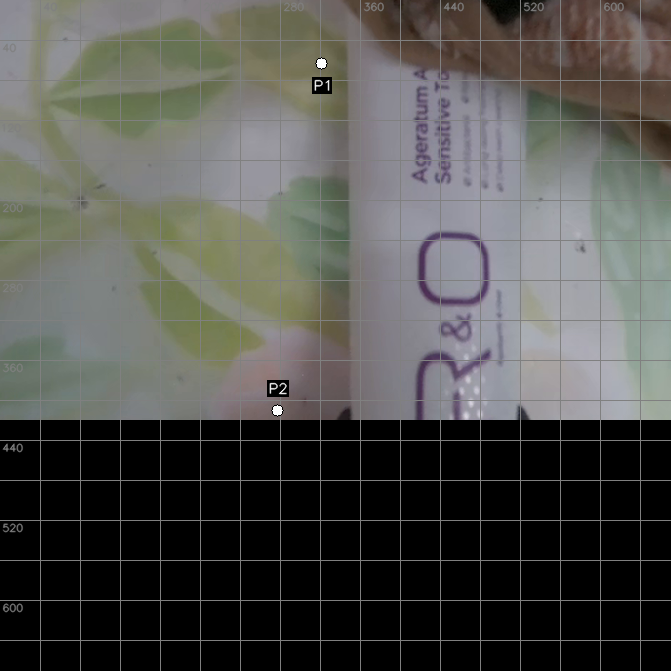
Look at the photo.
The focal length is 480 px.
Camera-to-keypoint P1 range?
Approx. 10.6 cm.
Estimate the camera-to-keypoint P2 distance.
Approx. 10.1 cm.
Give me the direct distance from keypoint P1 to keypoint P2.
Approx. 6.6 cm.
